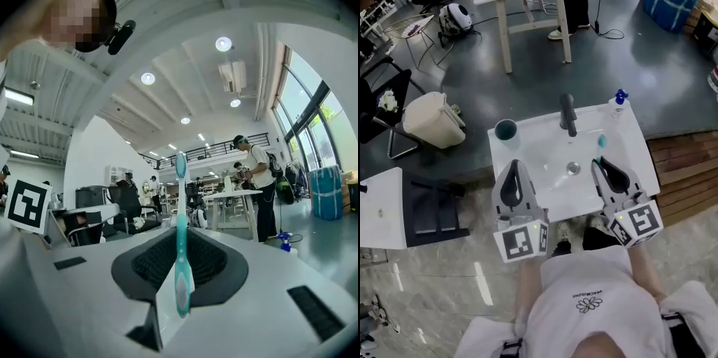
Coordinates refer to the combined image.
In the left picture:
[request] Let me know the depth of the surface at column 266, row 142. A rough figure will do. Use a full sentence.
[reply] The distance from the camera to the surface at column 266, row 142 is 436 cm.
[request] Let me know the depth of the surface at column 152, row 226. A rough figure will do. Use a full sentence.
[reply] The distance from the camera to the surface at column 152, row 226 is 123 cm.
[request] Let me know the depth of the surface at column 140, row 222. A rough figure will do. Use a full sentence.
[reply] The distance from the camera to the surface at column 140, row 222 is 112 cm.
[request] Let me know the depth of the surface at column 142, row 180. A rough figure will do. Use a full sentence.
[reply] The distance from the camera to the surface at column 142, row 180 is 449 cm.
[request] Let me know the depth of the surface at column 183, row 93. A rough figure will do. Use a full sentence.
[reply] The distance from the camera to the surface at column 183, row 93 is 451 cm.
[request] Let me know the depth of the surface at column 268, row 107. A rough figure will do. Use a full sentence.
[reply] The distance from the camera to the surface at column 268, row 107 is 346 cm.
